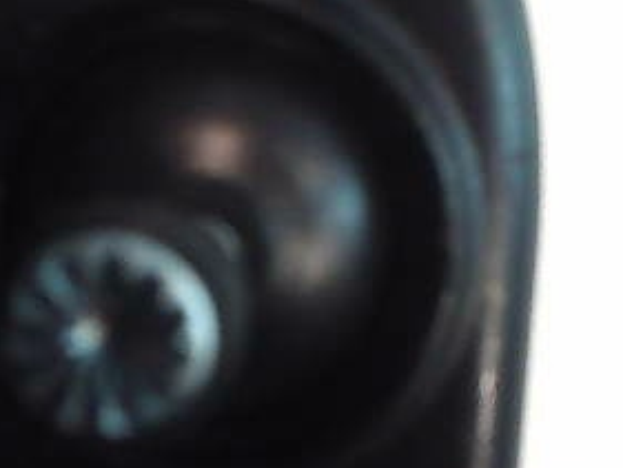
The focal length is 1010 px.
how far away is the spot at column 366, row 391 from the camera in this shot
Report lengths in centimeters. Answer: 6.4 centimeters
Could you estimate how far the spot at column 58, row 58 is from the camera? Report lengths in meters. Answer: 0.061 meters
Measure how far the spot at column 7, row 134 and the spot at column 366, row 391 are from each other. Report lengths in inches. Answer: 1.1 inches
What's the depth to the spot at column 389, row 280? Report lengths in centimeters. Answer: 6.2 centimeters
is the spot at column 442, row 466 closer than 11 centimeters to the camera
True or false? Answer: True
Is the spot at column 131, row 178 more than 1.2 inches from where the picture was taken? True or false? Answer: True
